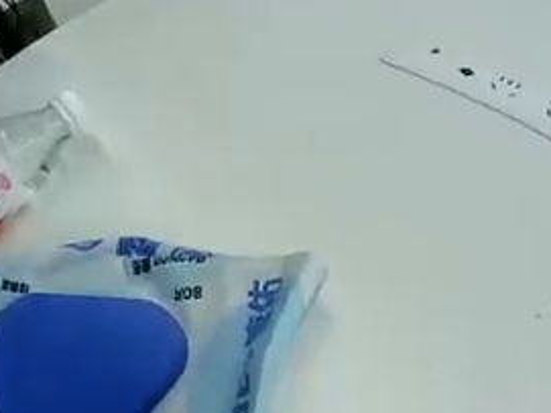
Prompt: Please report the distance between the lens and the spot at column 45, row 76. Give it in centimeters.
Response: 39.5 centimeters

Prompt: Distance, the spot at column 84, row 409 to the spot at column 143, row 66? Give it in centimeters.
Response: 29.2 centimeters

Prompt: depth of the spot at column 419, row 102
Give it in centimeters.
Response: 25.0 centimeters

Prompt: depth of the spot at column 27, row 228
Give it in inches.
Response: 9.3 inches

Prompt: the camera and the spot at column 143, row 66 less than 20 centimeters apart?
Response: nope

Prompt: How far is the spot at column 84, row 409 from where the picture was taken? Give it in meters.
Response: 0.145 meters

